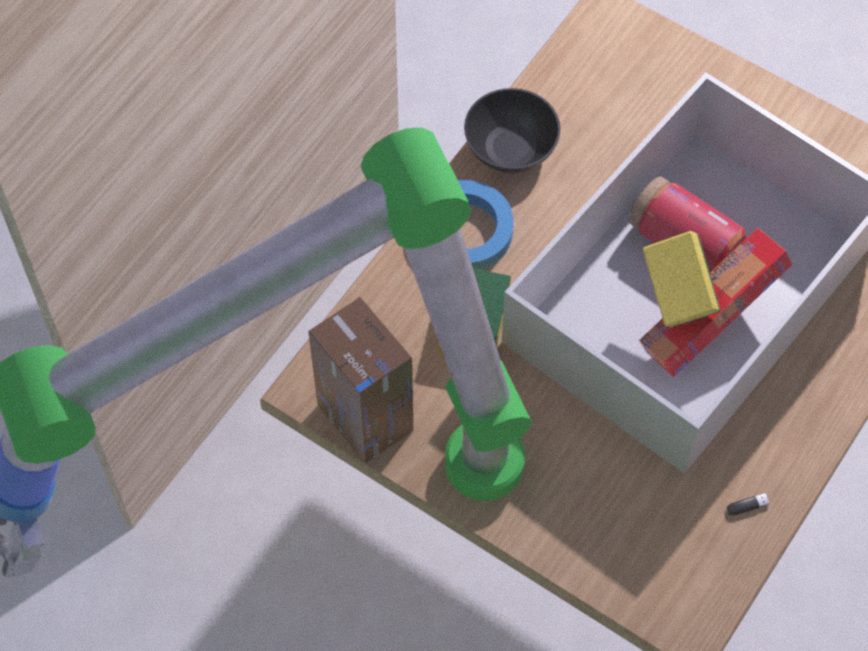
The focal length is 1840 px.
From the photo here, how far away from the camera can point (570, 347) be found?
200.2 cm

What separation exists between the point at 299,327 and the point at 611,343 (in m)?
1.053

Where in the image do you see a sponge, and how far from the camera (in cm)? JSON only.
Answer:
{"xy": [681, 279], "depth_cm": 203.6}

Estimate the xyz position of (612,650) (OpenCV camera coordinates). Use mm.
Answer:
(274, 499, 2816)

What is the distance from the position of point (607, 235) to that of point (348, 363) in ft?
1.418

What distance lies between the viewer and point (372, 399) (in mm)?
1920

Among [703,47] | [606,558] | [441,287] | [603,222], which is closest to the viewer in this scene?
[441,287]

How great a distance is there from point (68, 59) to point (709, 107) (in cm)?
75.1

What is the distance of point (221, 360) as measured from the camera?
2.857m

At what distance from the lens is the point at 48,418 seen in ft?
4.810

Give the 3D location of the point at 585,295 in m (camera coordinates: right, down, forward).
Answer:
(0.177, -0.035, 2.144)

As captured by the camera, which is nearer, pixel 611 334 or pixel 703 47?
pixel 611 334

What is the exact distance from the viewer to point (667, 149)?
2.193 metres

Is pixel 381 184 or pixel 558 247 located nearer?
pixel 381 184

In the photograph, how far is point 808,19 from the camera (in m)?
3.379

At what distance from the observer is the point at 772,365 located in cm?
210.3

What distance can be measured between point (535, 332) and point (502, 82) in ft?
4.434

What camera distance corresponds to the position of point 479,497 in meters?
2.015

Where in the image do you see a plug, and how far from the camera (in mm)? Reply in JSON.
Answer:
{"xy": [747, 504], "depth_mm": 2015}
